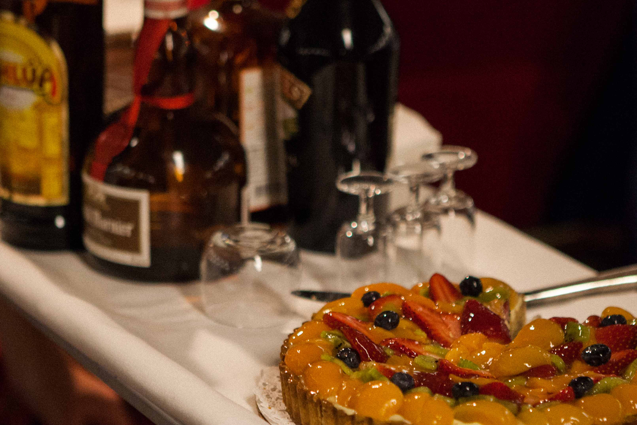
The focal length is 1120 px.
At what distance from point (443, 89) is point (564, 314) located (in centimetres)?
128

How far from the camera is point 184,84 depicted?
3.09 ft

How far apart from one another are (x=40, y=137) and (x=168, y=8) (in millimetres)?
173

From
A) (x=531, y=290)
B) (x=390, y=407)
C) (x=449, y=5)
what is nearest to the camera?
(x=390, y=407)

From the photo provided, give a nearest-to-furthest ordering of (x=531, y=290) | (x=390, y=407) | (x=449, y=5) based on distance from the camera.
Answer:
(x=390, y=407) < (x=531, y=290) < (x=449, y=5)

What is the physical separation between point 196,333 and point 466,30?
1382 millimetres

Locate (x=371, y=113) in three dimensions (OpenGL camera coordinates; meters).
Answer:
(0.05, 0.09, -0.98)

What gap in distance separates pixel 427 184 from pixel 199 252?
39cm

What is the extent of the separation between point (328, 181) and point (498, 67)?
4.04ft

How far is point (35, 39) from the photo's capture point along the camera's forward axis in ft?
3.14

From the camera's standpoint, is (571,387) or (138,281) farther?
(138,281)

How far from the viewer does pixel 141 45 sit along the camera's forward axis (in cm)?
93

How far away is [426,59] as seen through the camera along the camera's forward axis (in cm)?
212

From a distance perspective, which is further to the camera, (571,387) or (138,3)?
(138,3)

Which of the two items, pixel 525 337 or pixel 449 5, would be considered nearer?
pixel 525 337

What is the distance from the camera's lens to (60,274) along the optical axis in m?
0.98

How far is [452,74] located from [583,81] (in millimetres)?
279

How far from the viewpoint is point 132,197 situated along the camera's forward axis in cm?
92

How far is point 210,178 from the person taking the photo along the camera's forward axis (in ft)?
3.12

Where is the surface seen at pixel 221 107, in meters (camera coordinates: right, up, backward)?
(-0.09, 0.10, -1.04)

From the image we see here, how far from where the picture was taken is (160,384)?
742 millimetres

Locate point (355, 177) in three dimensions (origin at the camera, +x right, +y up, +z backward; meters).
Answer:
(0.03, 0.03, -0.90)

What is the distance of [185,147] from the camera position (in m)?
0.94
